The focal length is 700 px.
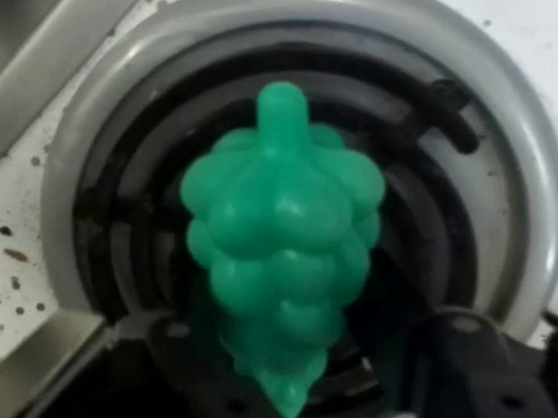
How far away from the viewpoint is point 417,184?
0.171 m

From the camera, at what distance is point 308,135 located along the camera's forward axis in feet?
0.466

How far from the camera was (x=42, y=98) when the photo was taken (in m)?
0.176

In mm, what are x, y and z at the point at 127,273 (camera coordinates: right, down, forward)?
(-40, 17, 183)

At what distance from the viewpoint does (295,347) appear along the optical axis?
0.148 m

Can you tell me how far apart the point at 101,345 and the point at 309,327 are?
4.6 cm

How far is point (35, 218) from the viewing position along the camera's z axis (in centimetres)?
19.0

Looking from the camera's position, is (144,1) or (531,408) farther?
(144,1)

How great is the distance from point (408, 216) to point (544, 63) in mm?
47

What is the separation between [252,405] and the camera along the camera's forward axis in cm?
9.5

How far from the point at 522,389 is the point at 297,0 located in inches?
3.88

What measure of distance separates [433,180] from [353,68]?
32 mm

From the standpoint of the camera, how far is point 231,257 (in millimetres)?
141

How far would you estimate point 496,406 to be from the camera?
9.7 centimetres

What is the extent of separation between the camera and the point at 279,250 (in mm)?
139

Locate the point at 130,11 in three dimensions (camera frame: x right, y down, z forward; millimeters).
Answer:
(-37, -49, 171)

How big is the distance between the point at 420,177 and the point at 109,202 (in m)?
0.076

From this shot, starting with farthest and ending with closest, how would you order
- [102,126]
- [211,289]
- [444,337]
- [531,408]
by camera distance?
[102,126] > [211,289] > [444,337] > [531,408]

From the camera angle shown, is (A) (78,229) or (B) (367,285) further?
(A) (78,229)

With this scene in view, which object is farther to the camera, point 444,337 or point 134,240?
point 134,240

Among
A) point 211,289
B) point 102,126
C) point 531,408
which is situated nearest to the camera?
point 531,408

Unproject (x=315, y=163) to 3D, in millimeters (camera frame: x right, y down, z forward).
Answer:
(7, -9, 140)

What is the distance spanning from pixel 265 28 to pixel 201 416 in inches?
3.94
